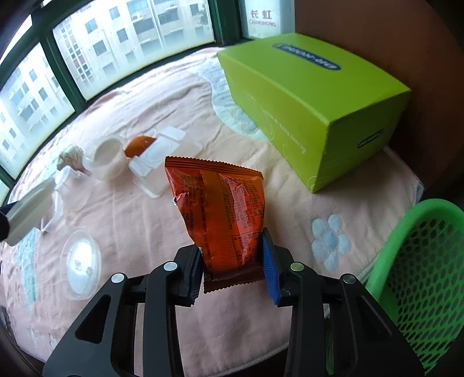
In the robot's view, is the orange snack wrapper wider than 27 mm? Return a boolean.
true
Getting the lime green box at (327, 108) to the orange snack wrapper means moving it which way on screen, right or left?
left
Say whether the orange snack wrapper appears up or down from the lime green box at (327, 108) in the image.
down
